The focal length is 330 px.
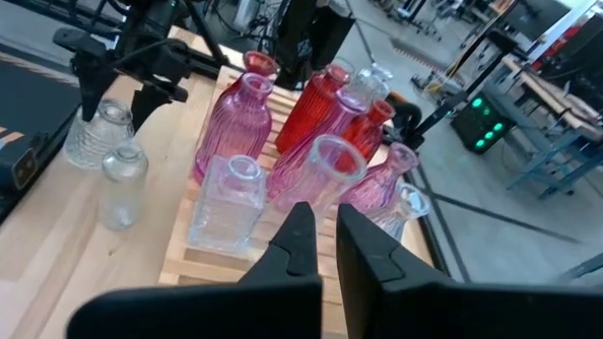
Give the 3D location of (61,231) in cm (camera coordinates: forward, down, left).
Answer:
(41.9, 8.0, 30.8)

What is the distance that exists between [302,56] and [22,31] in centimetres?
194.5

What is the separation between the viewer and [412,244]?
0.706m

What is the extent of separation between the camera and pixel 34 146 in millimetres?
432

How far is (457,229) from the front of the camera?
2.342 m

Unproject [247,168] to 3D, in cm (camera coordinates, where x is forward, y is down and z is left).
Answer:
(29.7, -0.1, 4.9)

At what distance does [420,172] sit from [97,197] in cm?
255.2

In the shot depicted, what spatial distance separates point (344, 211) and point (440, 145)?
3390mm

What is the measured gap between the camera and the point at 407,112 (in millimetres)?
1830

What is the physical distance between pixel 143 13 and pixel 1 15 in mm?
2157

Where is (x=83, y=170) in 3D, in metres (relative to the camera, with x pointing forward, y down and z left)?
(0.490, 0.001, 0.328)

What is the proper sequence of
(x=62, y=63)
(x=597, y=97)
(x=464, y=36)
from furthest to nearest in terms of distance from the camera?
(x=464, y=36)
(x=597, y=97)
(x=62, y=63)

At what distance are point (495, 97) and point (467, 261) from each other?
202.3 centimetres

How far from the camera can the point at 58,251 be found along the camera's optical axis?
403 mm

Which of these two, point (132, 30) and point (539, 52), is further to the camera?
point (539, 52)

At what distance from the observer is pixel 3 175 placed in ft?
1.296

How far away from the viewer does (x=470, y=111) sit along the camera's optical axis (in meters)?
3.500

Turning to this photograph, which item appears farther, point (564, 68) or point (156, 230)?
point (564, 68)

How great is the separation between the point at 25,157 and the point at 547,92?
3.729 m

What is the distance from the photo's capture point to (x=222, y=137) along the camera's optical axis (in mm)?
326

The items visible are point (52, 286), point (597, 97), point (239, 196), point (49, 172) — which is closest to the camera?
point (239, 196)

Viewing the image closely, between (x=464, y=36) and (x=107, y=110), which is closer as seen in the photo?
(x=107, y=110)

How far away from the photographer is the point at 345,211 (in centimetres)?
9.8
